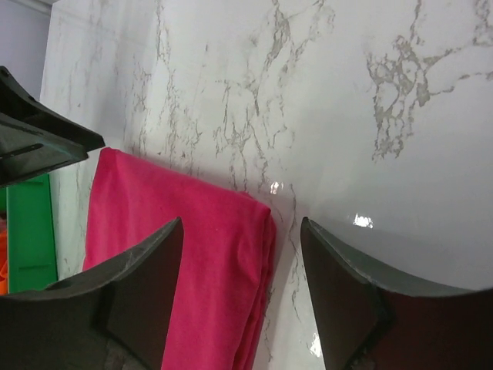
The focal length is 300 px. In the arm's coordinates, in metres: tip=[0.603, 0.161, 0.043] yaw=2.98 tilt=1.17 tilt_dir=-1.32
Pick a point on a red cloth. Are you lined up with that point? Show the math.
Red cloth: pixel (225, 277)
Spot straight below the gripper: (249, 227)
Gap right in the image ≈ -0.014 m
Gap up in the image ≈ -0.026 m
Image right, in the arm's axes = (cos(yaw), sin(yaw)) = (cos(2.98), sin(2.98)) = (-0.987, 0.161)
Image up, in the arm's axes = (-sin(yaw), cos(yaw)) = (-0.161, -0.987)
Move = gap right · image right + gap up · image up = -0.014 · (-0.987, 0.161) + (-0.026) · (-0.161, -0.987) = (0.018, 0.023) m
Target = tip + move = (0.603, 0.161) + (0.018, 0.023) = (0.621, 0.184) m
Distance to move = √(0.018² + 0.023²) = 0.029 m
Lined up (within 0.02 m)? 0.029 ≥ 0.02, so no
